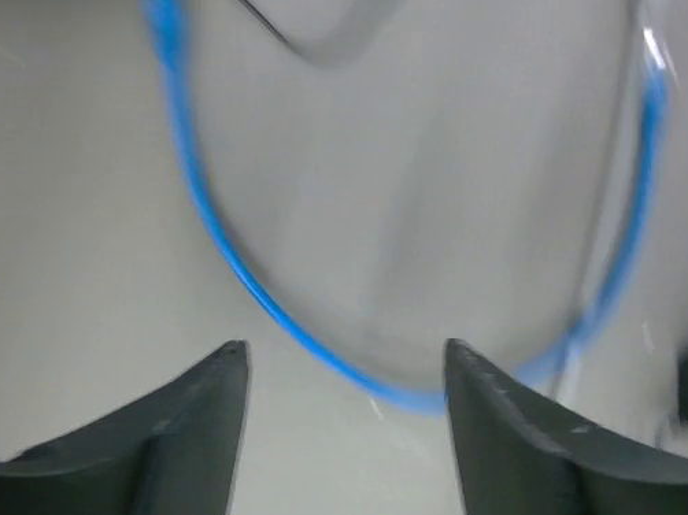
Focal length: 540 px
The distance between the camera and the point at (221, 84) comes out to 10 inches.
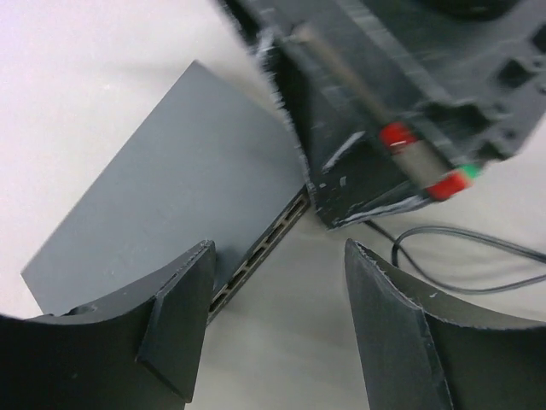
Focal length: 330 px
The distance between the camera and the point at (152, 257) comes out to 6 inches.
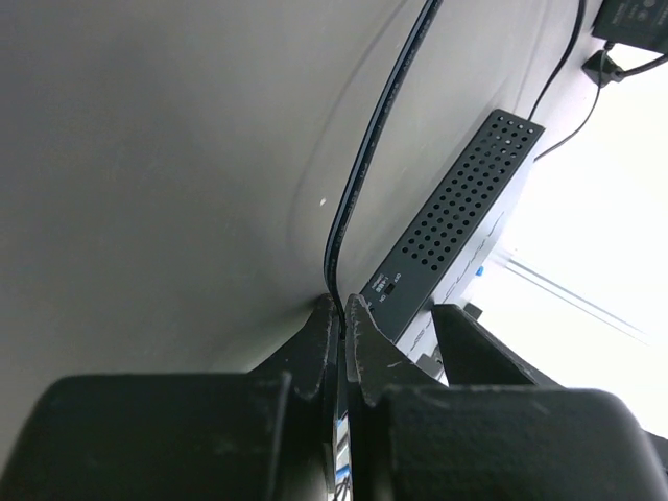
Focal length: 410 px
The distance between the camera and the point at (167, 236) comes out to 3 inches.
